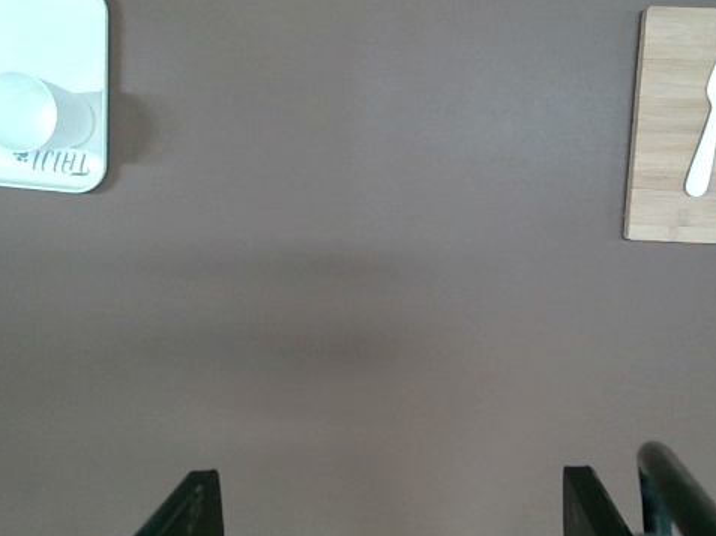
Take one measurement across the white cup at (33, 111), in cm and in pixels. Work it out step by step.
True size ≈ 7.2 cm
Edges: (33, 77), (33, 149)
Apparent size = 149 - 77 = 72 px
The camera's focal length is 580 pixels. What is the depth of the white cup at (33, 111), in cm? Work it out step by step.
Depth = focal length * true size / apparent size = 580 * 7.2 / 72 = 58.0 cm
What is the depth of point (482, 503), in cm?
68.0
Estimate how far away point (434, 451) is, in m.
0.671
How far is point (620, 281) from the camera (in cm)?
63.9
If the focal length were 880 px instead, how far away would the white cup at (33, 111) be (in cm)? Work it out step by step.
Depth = focal length * true size / apparent size = 880 * 7.2 / 72 = 88.0 cm
